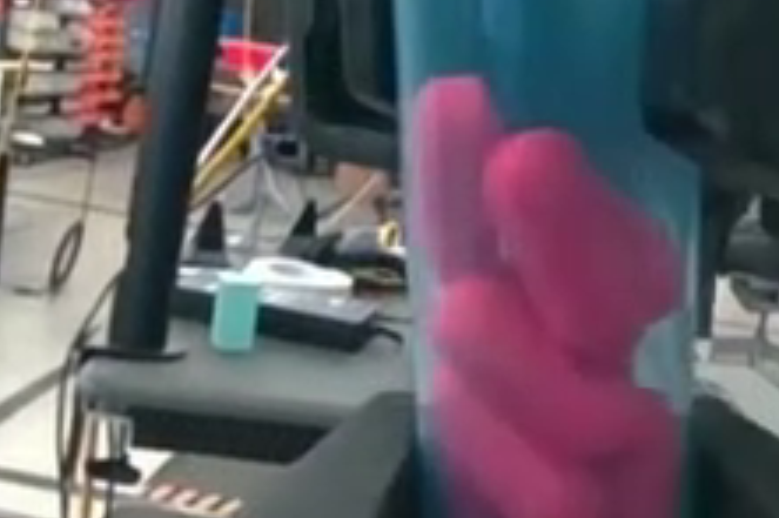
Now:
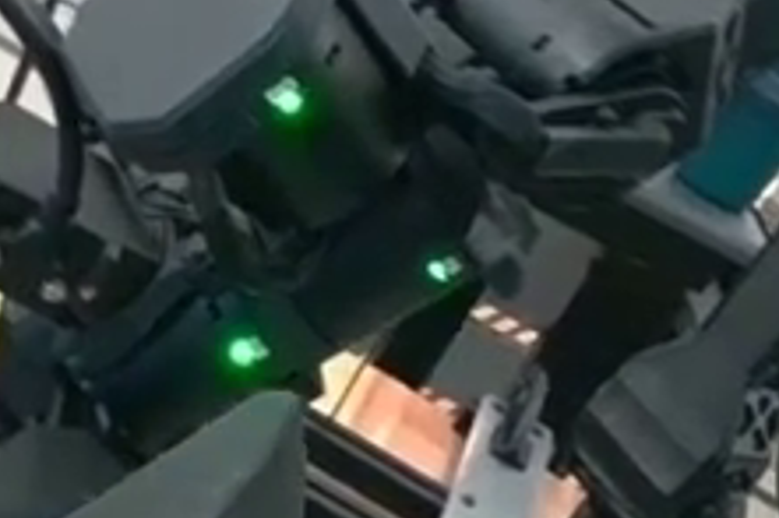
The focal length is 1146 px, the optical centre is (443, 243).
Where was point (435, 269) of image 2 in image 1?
moved
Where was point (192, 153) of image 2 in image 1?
moved
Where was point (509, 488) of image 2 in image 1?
out of view
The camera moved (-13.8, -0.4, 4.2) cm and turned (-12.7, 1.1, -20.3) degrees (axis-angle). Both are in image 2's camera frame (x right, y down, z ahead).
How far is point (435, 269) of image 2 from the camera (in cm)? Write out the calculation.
Same point in image 1: it moved, so can't triangulate
Depth by eye ≈ 31.7 cm
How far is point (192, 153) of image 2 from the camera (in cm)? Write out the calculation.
Same point in image 1: it moved, so can't triangulate
Depth by eye ≈ 26.3 cm
